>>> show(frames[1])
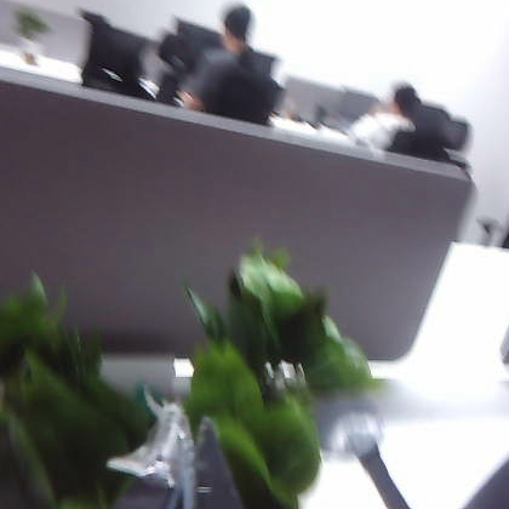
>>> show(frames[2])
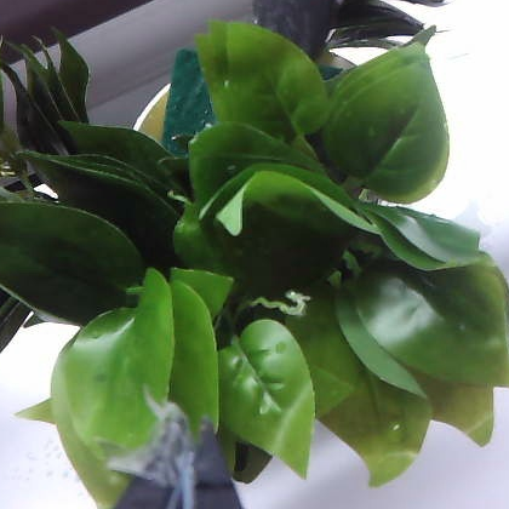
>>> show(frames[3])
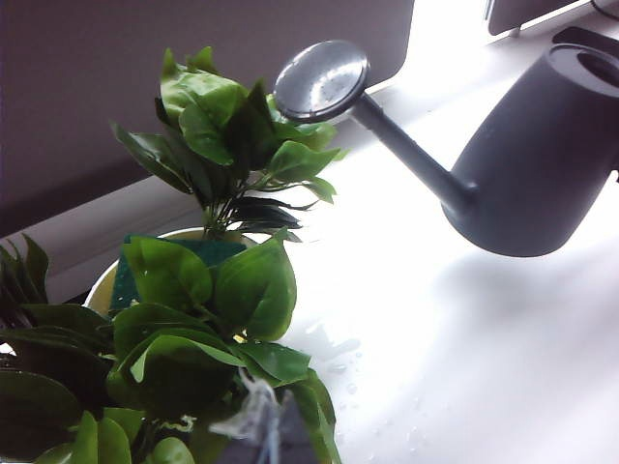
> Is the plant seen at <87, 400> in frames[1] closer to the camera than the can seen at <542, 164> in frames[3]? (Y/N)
Y
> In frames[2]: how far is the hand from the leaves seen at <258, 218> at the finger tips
9.0 centimeters
